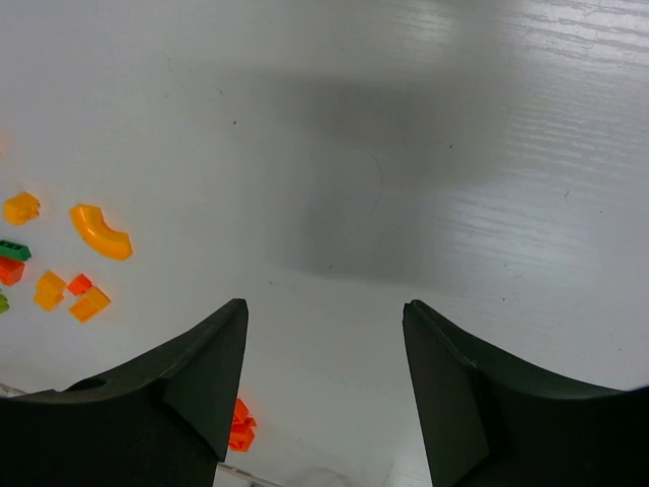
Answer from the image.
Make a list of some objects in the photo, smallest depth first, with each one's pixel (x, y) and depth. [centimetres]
- orange curved tube: [88, 221], 24.8 cm
- orange toy block: [23, 207], 25.4 cm
- orange toy block: [93, 301], 28.6 cm
- orange toy block: [79, 286], 28.7 cm
- green toy block: [10, 250], 28.8 cm
- orange toy block: [50, 284], 29.3 cm
- orange toy block: [11, 271], 29.5 cm
- orange toy block: [47, 302], 30.3 cm

